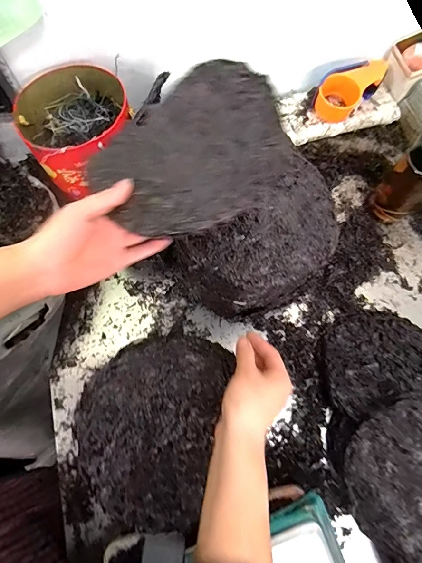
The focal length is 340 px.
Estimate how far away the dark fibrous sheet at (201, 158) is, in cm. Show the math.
Edges: (110, 219), (270, 84)
Real size ≈ 19.7 cm
Size in the image = sqrt((270 - 110)^2 + (219 - 84)^2) = 209 px
Distance = focal length * real size / size in the image = 340 * 19.7 / 209 = 32.0 cm
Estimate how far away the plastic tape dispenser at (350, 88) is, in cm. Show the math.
Edges: (383, 59), (321, 122)
Real size ≈ 17.4 cm
Size in the image = sqrt((383 - 321)^2 + (122 - 59)^2) = 88 px
Distance = focal length * real size / size in the image = 340 * 17.4 / 88 = 67.2 cm
